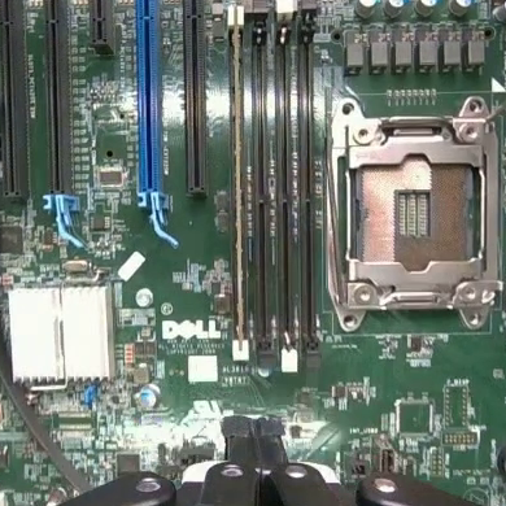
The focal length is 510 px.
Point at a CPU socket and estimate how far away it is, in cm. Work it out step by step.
Pixel: (413, 182)
Endpoints: (412, 117), (414, 310)
Span in pixels = √((414 - 412)² + (310 - 117)²) = 193 px
Real span ≈ 8.4 cm
Depth = focal length · real span / span in pixels = 510 · 8.4 / 193 = 22.2 cm
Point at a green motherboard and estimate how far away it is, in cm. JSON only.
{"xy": [196, 208], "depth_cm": 23.1}
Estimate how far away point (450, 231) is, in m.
0.226
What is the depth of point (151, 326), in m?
0.235
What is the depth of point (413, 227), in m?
0.227
